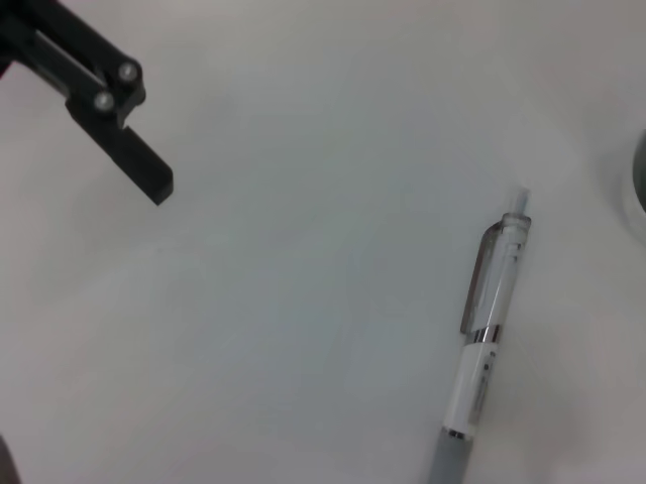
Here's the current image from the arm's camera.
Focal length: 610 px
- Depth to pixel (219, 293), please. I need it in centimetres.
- 26 cm
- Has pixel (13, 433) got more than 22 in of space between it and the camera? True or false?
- false
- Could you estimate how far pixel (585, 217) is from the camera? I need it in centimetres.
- 23 cm
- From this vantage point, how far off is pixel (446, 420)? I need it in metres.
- 0.22 m
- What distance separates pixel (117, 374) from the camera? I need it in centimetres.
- 26 cm
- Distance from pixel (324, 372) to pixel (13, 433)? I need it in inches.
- 5 in
